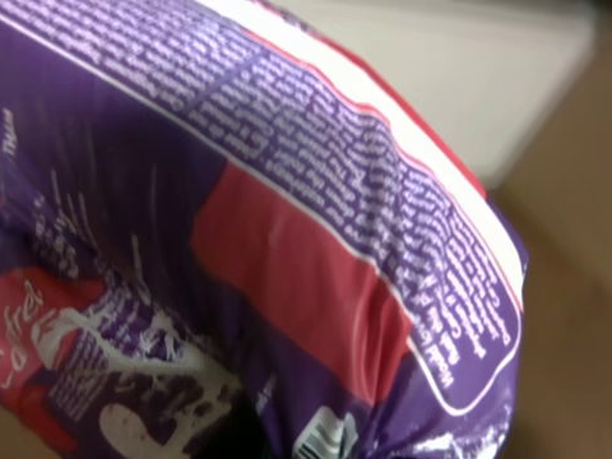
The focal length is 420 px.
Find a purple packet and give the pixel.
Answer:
(274,255)

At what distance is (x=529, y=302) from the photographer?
0.720m

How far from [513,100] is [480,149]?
0.410 ft

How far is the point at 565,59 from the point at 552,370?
56.6 centimetres

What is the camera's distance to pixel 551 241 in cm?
86.3

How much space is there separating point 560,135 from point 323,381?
0.958m

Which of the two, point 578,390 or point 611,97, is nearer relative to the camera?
point 578,390

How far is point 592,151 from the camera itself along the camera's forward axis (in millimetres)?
799

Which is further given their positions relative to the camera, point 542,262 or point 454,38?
point 542,262

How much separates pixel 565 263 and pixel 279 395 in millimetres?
927

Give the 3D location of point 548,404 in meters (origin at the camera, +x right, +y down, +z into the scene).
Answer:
(0.351, 0.254, 0.594)

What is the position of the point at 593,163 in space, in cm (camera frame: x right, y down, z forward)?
(56.0, -12.8, 80.2)

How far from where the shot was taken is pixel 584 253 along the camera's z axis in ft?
2.781

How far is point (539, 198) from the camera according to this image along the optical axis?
903 millimetres

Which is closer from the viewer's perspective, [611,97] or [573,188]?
[611,97]

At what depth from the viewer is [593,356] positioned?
2.240 ft

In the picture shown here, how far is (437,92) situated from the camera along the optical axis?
2.199ft

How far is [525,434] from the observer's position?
550 mm
